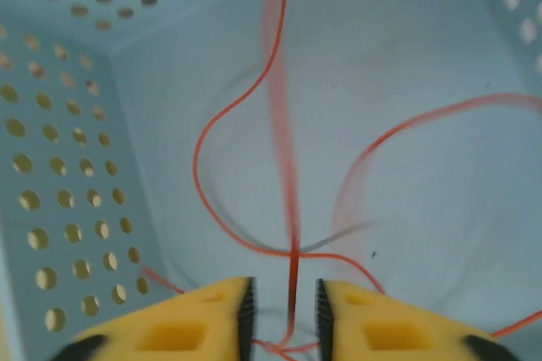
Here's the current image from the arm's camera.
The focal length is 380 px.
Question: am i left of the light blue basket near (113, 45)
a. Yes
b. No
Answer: b

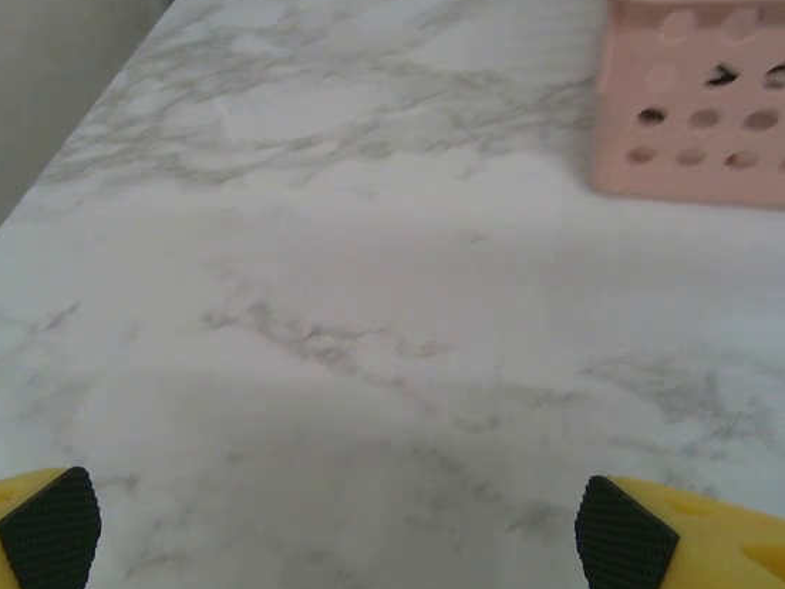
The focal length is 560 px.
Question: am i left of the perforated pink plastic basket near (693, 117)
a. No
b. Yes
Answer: b

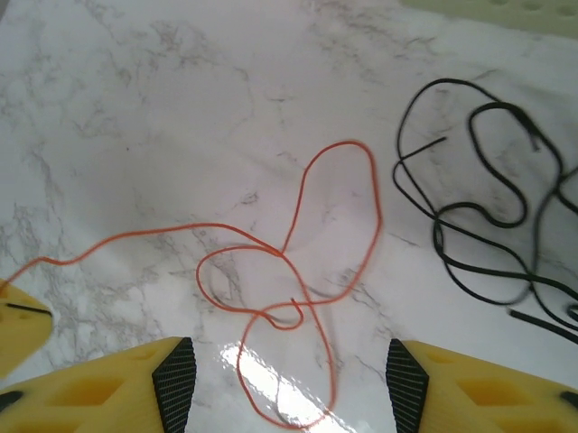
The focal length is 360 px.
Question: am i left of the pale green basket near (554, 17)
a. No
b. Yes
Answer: b

